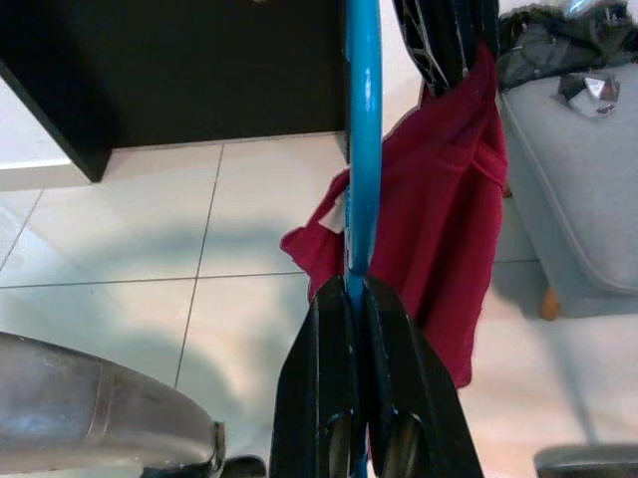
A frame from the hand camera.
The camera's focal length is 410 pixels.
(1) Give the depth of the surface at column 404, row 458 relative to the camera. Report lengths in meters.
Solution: 0.066
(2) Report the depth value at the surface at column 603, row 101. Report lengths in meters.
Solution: 0.714
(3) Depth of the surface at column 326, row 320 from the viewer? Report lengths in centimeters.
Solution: 8.0
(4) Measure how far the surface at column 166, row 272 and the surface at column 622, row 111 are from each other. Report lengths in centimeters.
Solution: 103.0
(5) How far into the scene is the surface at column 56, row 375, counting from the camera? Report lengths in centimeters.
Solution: 31.0
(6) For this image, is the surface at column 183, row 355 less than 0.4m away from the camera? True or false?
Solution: False.
